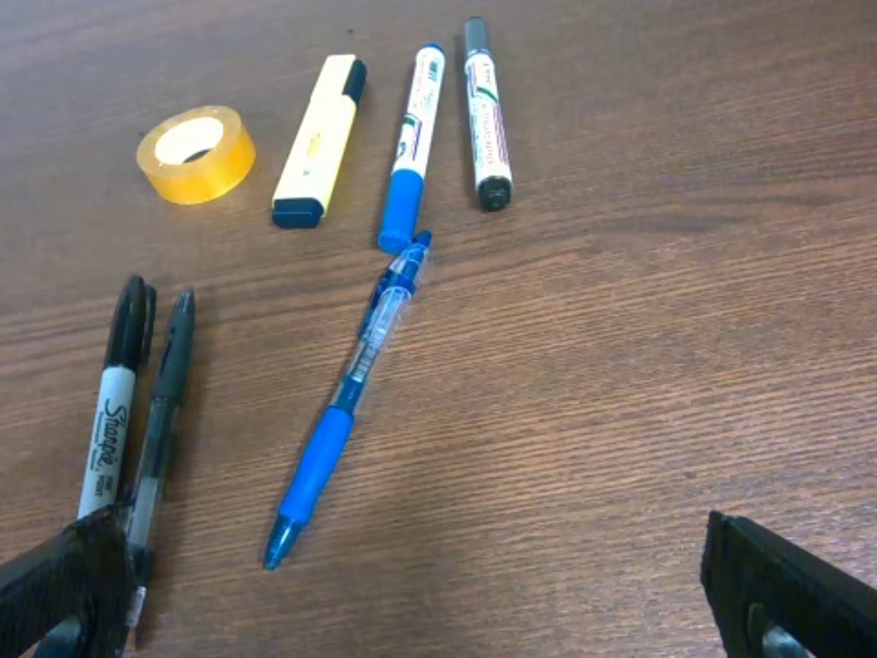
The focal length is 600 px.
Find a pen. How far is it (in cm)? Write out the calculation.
Location: (397, 284)
Endpoints: (268, 569), (420, 233)
Span in the image = sqrt((420 - 268)^2 + (569 - 233)^2) = 369 px
Real span ≈ 14.2 cm
Distance = focal length * real span / span in the image = 600 * 14.2 / 369 = 23.1 cm
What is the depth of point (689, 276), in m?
0.23
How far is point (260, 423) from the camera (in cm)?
22.5
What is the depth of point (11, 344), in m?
0.27
